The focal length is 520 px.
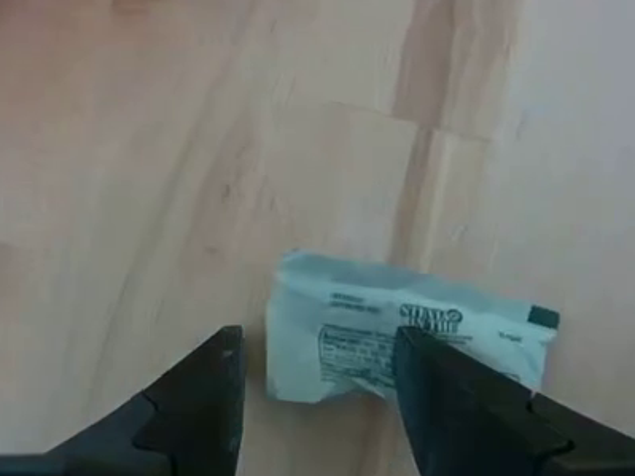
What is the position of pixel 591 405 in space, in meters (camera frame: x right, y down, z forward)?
(0.059, 0.037, 0.116)

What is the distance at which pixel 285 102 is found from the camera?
0.369ft

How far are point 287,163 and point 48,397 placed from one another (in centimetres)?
7.1

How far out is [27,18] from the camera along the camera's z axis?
108 mm

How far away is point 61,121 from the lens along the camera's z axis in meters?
0.107

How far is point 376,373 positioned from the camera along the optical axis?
107 millimetres

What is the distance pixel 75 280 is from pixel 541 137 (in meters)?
0.106

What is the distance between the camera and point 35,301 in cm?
10.4

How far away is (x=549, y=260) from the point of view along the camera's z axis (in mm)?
116

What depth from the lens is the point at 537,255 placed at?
0.381ft

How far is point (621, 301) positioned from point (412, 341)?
0.170 ft

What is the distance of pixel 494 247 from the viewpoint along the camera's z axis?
4.54 inches

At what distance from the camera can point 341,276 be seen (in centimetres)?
10.7

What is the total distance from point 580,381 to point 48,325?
115mm

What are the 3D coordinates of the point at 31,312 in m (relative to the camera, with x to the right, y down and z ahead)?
(-0.061, 0.016, 0.104)

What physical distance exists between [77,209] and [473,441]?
0.088 meters

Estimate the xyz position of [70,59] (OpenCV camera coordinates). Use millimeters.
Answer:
(-53, -38, 108)

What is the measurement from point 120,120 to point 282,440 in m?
0.077
